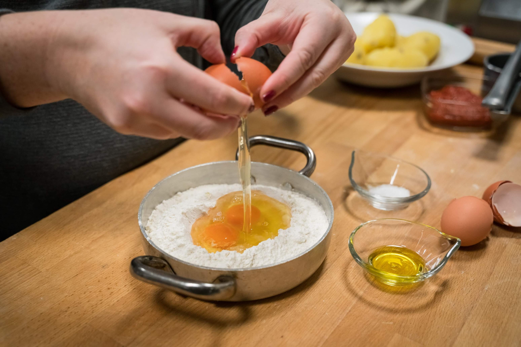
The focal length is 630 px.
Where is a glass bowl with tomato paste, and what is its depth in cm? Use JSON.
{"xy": [457, 102], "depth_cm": 82.5}
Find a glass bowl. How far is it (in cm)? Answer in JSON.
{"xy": [405, 238], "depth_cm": 59.7}
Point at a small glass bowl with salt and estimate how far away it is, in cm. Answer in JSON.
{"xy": [386, 180], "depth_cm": 70.2}
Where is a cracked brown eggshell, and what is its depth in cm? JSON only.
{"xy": [248, 77], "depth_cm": 53.3}
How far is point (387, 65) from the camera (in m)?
0.868
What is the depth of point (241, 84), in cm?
53.0
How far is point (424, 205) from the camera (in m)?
0.670
